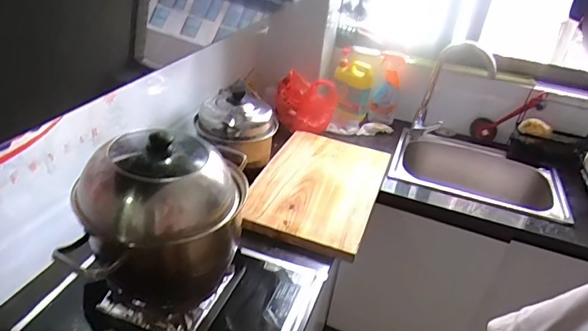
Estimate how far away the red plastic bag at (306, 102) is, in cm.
146.9
